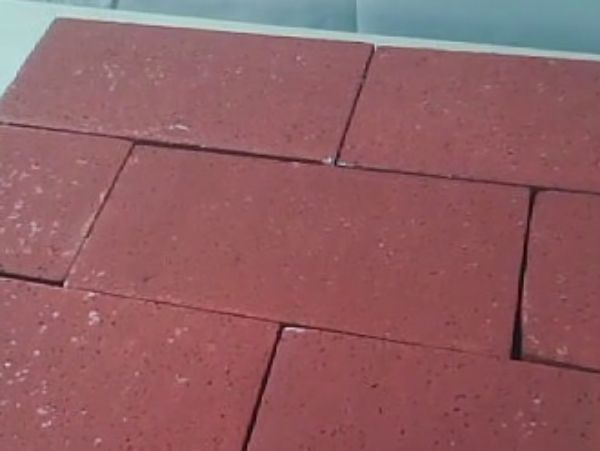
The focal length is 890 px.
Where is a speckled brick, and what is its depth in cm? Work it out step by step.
Position in the image: (200, 88)
Opposite edges: (18, 75), (352, 102)
Size in the image = sqrt((352 - 18)**2 + (102 - 75)**2) = 335 px
Actual size ~ 23.0 cm
Depth = focal length * actual size / size in the image = 890 * 23.0 / 335 = 61.1 cm
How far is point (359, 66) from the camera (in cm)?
57.8
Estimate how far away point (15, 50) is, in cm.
72.0
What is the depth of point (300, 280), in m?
0.47
